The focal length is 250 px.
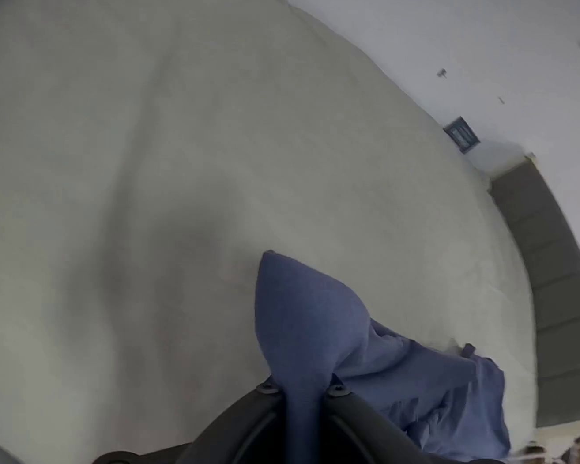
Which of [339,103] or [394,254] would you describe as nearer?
[394,254]

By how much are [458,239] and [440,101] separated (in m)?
0.806

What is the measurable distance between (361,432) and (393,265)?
0.241m

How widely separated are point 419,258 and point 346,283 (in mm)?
157

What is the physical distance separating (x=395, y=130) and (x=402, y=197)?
209mm

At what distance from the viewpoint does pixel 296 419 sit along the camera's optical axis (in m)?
0.078

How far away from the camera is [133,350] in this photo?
0.114 m

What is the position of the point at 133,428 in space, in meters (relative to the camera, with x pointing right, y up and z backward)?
(-0.090, -0.103, -0.092)

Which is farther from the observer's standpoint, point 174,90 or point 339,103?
point 339,103

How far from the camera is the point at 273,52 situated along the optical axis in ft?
1.090

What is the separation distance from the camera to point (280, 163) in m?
0.234

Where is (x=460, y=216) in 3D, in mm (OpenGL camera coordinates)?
(395, 47, -498)

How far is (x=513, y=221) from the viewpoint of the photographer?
0.787 m

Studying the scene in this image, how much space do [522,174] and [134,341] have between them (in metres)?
1.414

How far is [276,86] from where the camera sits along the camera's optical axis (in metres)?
0.290

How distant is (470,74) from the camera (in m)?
0.738

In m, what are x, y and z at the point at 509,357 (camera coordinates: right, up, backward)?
(0.537, -0.292, -0.399)

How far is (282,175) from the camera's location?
229mm

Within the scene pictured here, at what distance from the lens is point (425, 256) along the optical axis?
32.7cm

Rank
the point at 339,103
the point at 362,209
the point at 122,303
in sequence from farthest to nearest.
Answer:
the point at 339,103 > the point at 362,209 > the point at 122,303

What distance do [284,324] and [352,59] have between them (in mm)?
715

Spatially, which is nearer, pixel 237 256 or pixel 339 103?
pixel 237 256

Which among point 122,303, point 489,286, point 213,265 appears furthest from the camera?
point 489,286
